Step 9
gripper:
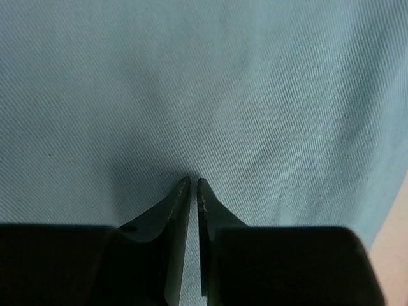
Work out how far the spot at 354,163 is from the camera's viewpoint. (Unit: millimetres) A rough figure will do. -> 164 millimetres.
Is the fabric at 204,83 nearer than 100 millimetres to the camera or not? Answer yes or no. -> no
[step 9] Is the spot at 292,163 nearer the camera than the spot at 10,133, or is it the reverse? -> It looks like the spot at 10,133 is nearer.
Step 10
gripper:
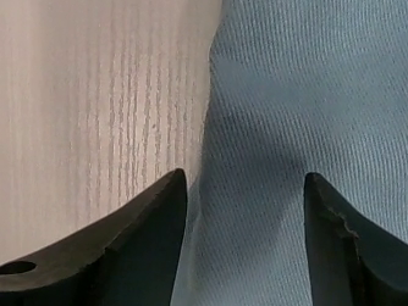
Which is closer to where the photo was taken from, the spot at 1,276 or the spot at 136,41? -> The closer one is the spot at 1,276.
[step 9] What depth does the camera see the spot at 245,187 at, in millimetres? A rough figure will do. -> I'd estimate 155 millimetres.
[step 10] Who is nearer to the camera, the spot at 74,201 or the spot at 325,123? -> The spot at 325,123 is in front.
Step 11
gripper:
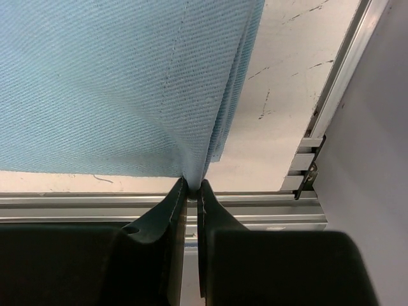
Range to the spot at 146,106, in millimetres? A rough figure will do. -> Maybe 104 millimetres.
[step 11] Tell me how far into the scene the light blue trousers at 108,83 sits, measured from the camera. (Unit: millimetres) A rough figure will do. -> 97 millimetres from the camera.
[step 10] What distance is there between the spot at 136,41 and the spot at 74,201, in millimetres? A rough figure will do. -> That's roughly 65 millimetres.
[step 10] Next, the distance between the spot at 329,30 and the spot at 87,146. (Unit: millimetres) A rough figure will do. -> approx 97 millimetres
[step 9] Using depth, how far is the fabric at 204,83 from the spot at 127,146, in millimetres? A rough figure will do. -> Estimated: 52 millimetres.
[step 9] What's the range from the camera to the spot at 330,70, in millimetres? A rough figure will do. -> It's roughly 146 millimetres from the lens.
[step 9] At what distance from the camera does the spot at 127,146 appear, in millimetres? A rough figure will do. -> Approximately 129 millimetres.
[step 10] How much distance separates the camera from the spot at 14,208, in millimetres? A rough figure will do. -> 191 millimetres or so.
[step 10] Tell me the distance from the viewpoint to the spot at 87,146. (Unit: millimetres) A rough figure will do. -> It's roughly 183 millimetres from the lens.
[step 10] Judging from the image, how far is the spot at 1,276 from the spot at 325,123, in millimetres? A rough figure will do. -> It comes to 112 millimetres.
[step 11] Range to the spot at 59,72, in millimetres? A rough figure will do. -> Somewhere near 98 millimetres.
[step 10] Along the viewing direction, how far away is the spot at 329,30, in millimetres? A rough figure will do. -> 152 millimetres.
